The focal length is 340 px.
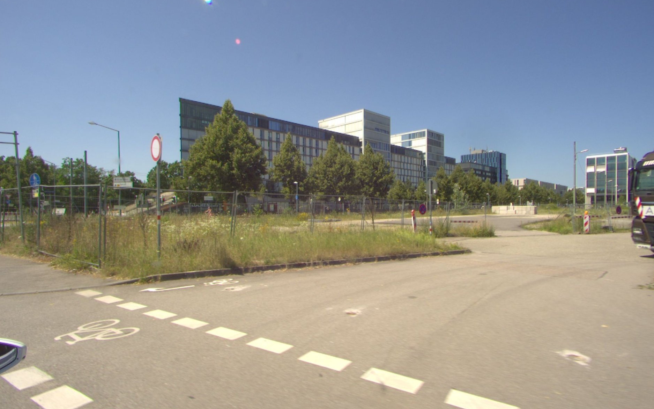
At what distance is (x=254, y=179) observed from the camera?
143ft

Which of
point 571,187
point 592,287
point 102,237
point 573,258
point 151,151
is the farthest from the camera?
point 571,187

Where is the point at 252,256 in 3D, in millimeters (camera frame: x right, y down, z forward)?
(-1982, 1336, 9100)

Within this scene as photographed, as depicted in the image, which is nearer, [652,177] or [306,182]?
[652,177]

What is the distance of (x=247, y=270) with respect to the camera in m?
8.68

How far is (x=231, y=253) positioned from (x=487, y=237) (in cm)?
1679

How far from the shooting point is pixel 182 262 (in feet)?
26.8

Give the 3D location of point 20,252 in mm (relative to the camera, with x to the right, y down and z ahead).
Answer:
(-8970, 1344, 10046)

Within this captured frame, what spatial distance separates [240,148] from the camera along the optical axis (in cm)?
4210

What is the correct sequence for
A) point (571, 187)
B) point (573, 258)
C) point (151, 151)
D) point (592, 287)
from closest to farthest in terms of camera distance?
point (592, 287) → point (151, 151) → point (573, 258) → point (571, 187)

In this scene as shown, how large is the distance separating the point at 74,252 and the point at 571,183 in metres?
49.3

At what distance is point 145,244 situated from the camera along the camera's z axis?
9.85m

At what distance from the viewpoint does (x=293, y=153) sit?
52.4 metres

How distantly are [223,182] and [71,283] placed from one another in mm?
35088

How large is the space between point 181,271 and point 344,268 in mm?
4049

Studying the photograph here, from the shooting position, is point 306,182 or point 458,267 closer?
point 458,267

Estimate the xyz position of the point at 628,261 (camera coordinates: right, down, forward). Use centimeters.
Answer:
(947, 170, 1066)

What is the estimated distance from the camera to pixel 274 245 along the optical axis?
9583 millimetres

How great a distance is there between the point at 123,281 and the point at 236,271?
7.96ft

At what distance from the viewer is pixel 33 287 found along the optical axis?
21.4 feet

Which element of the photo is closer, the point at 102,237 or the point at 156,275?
the point at 156,275

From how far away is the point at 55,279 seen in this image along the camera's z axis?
7.19 meters

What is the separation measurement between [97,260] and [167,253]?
4.81 ft
